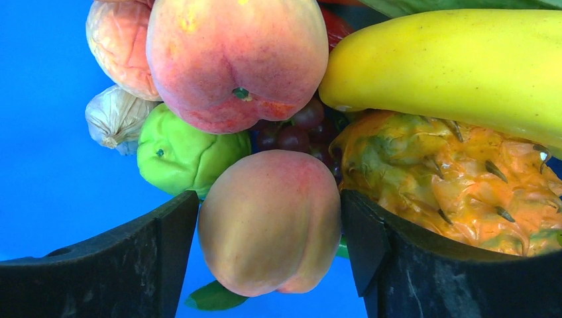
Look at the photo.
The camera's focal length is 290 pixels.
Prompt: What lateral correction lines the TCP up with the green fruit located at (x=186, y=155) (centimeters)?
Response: left 4.4 cm

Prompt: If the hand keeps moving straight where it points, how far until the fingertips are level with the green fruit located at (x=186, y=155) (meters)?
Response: approximately 0.018 m

